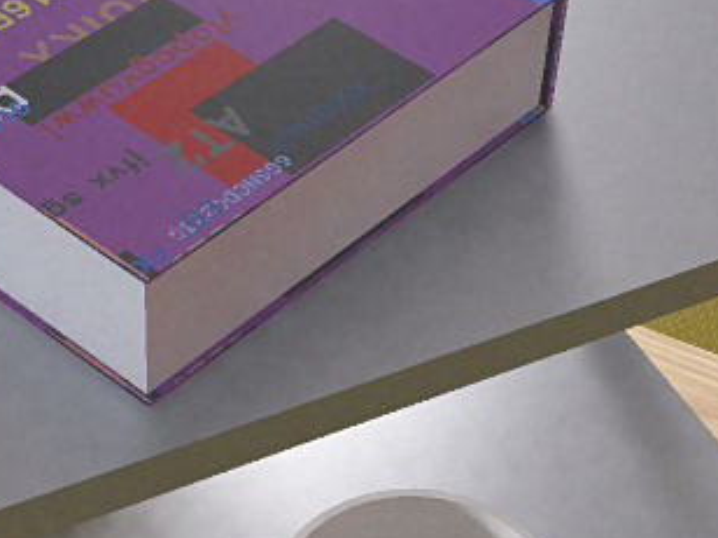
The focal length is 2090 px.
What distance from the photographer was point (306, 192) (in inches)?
15.56

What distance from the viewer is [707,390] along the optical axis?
1230 millimetres

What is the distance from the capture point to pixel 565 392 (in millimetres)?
800

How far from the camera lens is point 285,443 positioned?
394 millimetres

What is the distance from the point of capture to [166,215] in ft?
1.233

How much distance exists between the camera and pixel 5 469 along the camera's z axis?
14.69 inches

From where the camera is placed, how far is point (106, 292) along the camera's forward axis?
378mm

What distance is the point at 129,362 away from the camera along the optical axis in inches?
15.16
